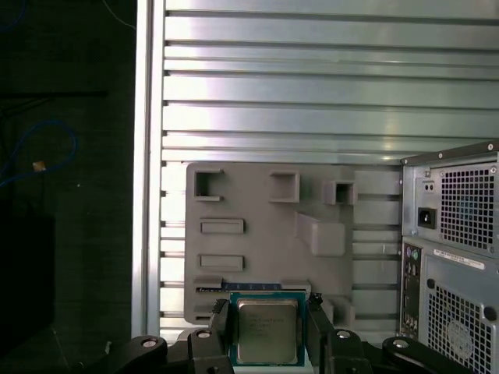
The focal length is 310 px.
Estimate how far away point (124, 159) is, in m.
1.240
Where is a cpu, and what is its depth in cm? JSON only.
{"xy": [266, 333], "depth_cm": 14.9}
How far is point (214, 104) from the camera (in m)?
0.412
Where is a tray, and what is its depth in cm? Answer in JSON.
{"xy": [256, 202], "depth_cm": 40.2}
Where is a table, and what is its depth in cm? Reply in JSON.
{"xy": [311, 93], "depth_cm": 41.1}
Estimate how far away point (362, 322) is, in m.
0.413
